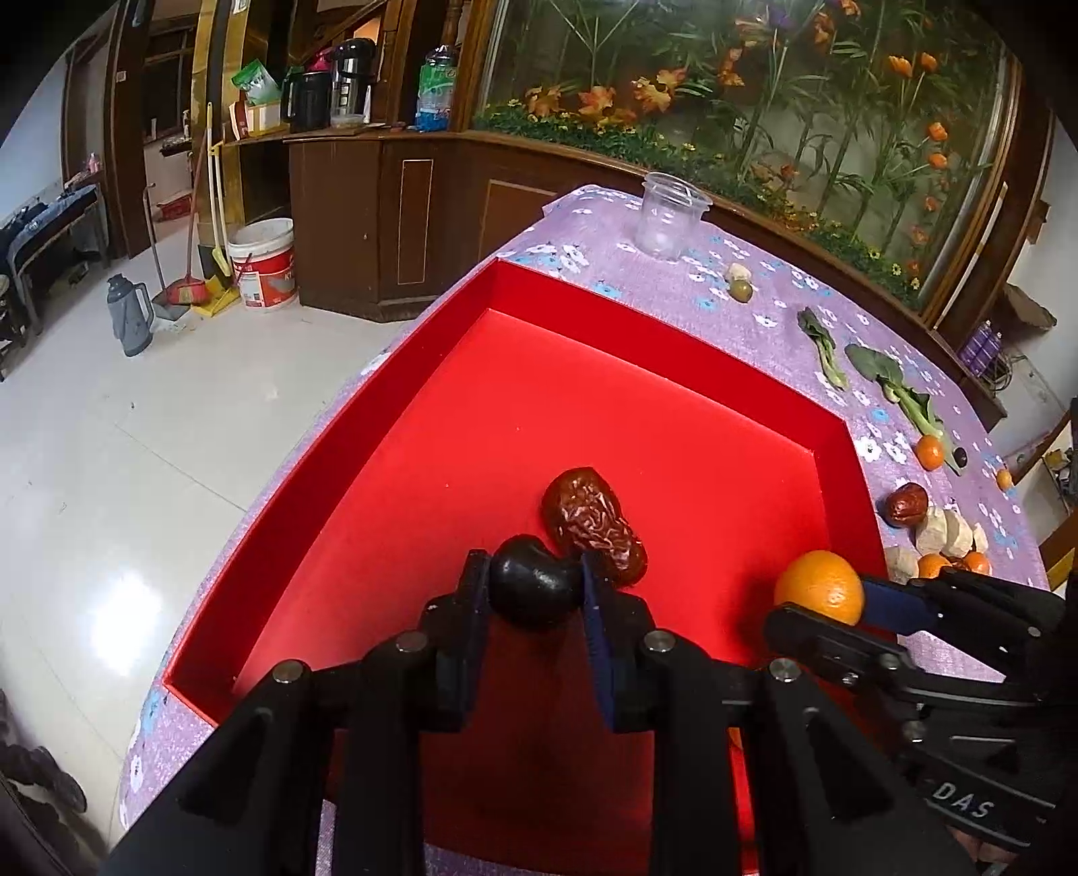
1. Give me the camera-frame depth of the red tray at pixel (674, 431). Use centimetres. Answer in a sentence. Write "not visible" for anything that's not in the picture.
The depth of the red tray at pixel (674, 431) is 20.3 centimeters.
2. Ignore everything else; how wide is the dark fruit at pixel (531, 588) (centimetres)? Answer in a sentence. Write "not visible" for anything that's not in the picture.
A gripper closing on the dark fruit at pixel (531, 588) needs an opening of about 2.8 centimeters.
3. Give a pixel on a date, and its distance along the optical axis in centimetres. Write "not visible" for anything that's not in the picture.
(593, 524), 13.0 centimeters
